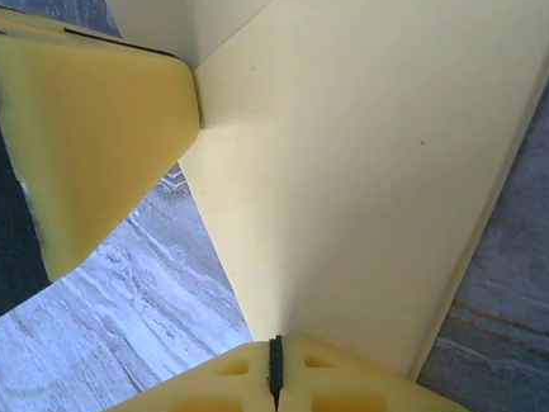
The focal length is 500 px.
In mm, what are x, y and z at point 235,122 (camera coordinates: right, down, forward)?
(-7, -15, 89)

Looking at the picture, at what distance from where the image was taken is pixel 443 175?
0.214 ft

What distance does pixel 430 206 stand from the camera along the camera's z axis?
0.068 meters

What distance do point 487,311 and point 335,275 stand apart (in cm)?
2.5

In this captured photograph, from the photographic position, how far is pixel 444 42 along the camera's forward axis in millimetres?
60

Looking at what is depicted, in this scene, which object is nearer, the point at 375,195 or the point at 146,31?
the point at 375,195

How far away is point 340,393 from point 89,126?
0.052 m

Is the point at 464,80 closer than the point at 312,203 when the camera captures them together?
Yes

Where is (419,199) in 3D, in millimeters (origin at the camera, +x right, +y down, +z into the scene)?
(20, -1, 68)

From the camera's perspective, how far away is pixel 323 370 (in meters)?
0.078

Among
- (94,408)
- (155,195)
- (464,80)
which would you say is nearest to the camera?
(464,80)

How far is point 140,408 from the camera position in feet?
0.225

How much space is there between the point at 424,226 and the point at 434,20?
1.08 inches

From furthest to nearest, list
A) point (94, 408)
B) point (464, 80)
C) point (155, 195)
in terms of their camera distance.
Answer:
point (94, 408) > point (155, 195) > point (464, 80)

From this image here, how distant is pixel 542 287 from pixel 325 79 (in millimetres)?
40

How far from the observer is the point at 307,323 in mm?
91

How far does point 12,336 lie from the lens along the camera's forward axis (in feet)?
0.751

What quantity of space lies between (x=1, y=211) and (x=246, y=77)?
0.141ft

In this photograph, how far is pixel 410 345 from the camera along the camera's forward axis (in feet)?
0.254

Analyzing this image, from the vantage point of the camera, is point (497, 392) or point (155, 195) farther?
point (155, 195)

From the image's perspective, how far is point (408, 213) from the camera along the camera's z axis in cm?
7.0

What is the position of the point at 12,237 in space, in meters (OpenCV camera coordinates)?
(-0.036, 0.004, 0.067)

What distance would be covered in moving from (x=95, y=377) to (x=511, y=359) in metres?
0.144
